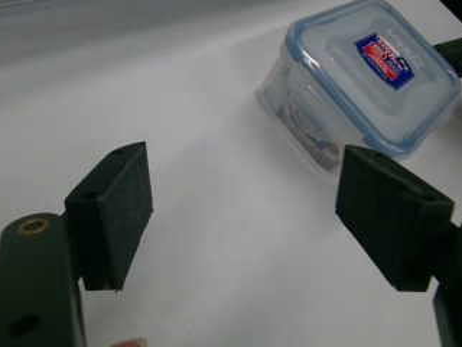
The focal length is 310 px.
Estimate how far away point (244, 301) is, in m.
0.145
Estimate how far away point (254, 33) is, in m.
0.238
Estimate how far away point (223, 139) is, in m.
0.183
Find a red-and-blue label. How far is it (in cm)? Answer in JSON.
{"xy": [384, 61], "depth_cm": 18.6}
